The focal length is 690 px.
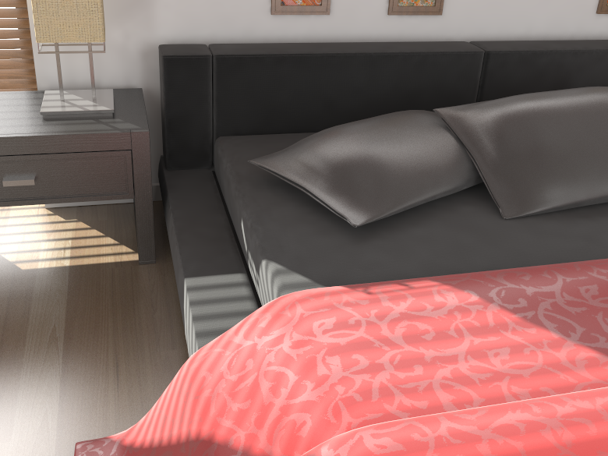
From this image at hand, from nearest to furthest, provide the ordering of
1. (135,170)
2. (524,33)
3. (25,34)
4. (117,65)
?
1. (135,170)
2. (117,65)
3. (25,34)
4. (524,33)

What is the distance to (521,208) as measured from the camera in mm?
1791

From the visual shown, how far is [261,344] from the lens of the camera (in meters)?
1.30

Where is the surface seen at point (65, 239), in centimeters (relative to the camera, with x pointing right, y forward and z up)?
(-75, 218, -4)

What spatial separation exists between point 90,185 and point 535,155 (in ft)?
3.98

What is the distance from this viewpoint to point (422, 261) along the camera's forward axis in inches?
61.7

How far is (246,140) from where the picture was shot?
217 cm

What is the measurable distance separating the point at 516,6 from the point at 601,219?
1017 mm

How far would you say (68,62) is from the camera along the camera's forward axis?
217cm

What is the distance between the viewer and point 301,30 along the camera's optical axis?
2.31 metres

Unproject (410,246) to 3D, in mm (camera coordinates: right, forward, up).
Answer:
(249, 1624, -44)

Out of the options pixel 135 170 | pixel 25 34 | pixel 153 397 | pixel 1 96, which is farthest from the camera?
pixel 25 34

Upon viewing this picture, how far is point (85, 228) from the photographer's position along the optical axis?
7.39 ft

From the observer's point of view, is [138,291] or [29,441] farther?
[138,291]

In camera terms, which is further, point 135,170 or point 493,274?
point 135,170

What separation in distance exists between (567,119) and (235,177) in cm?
93

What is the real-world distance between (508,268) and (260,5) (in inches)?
48.0

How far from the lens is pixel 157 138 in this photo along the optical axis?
2362 millimetres

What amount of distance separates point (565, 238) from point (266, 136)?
3.18ft

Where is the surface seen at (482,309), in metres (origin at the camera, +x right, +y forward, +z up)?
(0.35, 1.35, -0.16)

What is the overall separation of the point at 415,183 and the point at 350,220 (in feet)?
0.75

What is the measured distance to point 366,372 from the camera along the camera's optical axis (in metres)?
1.18

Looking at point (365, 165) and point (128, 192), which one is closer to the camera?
point (365, 165)
